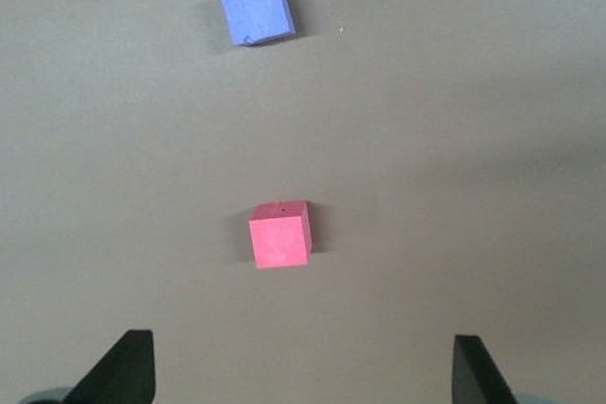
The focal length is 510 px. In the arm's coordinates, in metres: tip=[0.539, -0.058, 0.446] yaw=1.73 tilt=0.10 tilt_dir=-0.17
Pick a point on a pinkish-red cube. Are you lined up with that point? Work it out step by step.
Pinkish-red cube: at (282, 238)
Where the gripper would land: (340, 153)
Offset right in the image: about -0.066 m
Offset up in the image: about -0.088 m
Image right, in the arm's axes = (cos(yaw), sin(yaw)) = (cos(1.73), sin(1.73)) = (-0.159, 0.987)
Image up, in the arm's axes = (-sin(yaw), cos(yaw)) = (-0.987, -0.159)
Move = offset right * image right + offset up * image up = -0.066 * (-0.159, 0.987) + (-0.088) * (-0.987, -0.159) = (0.097, -0.051) m
Target = tip + move = (0.539, -0.058) + (0.097, -0.051) = (0.636, -0.109) m
Length of the move = sqrt(0.097^2 + (-0.051)^2) = 0.110 m
Lined up (within 0.02 m)? 0.110 >= 0.02, so no
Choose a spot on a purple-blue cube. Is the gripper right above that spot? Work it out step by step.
Purple-blue cube: at (255, 3)
Where the gripper would land: (340, 153)
Offset right in the image: about -0.082 m
Offset up in the image: about 0.166 m
Image right, in the arm's axes = (cos(yaw), sin(yaw)) = (cos(1.73), sin(1.73)) = (-0.159, 0.987)
Image up, in the arm's axes = (-sin(yaw), cos(yaw)) = (-0.987, -0.159)
Move = offset right * image right + offset up * image up = -0.082 * (-0.159, 0.987) + 0.166 * (-0.987, -0.159) = (-0.151, -0.107) m
Target = tip + move = (0.539, -0.058) + (-0.151, -0.107) = (0.388, -0.165) m
Length of the move = sqrt((-0.151)^2 + (-0.107)^2) = 0.185 m
Lined up (within 0.02 m)? 0.185 >= 0.02, so no
